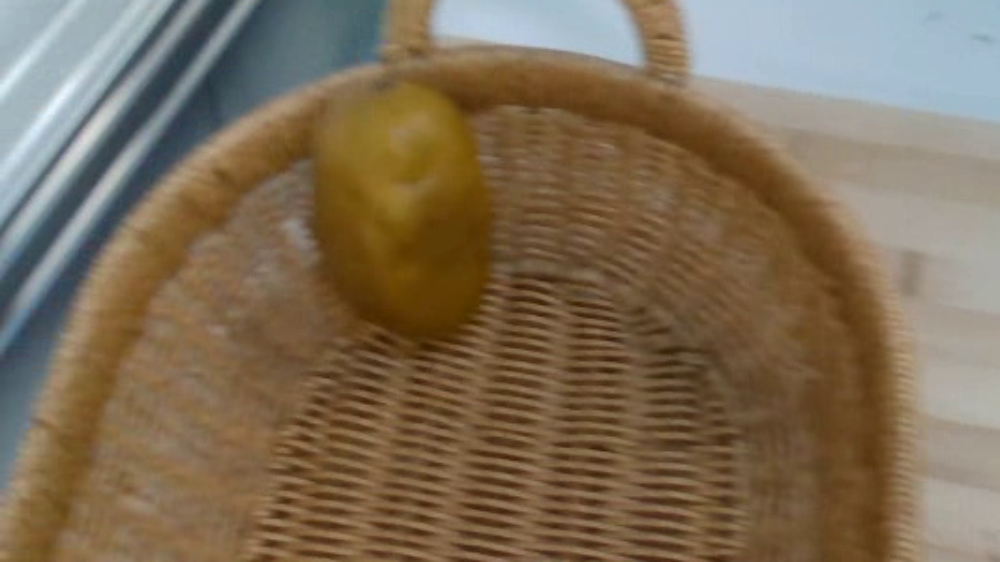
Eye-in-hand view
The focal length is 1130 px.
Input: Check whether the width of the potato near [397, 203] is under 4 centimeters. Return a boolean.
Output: False
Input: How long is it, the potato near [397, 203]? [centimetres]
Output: 8.7 centimeters
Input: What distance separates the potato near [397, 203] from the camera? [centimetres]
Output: 36.5 centimeters
